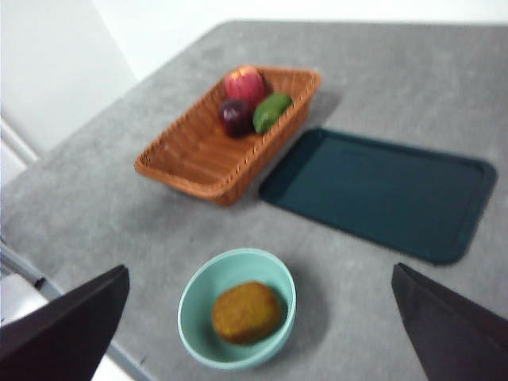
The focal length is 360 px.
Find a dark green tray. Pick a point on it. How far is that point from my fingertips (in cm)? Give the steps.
Where the fingertips would meet: pixel (263, 275), depth ≈ 12.3 cm
Dark green tray: pixel (413, 200), depth ≈ 43.2 cm
Forward = object depth - fingertip depth = 43.2 - 12.3 = 30.9 cm
Right of the fingertips ≈ 18.4 cm
Down from the fingertips ≈ -1.6 cm
Straight-line distance = sqrt(forward^2 + right^2 + down^2) = sqrt(30.9^2 + 18.4^2 + (-1.6)^2) = 36.0 cm
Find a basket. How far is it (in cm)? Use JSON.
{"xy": [193, 158], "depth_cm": 59.9}
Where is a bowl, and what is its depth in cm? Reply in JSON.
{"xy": [236, 266], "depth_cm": 39.5}
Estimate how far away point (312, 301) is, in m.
0.386
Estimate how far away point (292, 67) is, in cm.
72.9
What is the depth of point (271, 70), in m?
0.617
